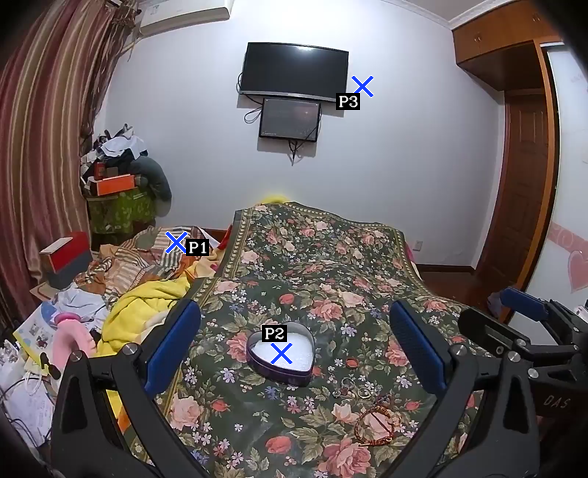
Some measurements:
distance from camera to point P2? about 0.29 meters
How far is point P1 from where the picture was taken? about 1.00 meters
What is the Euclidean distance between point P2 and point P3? about 1.73 meters
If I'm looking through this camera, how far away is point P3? about 1.34 meters
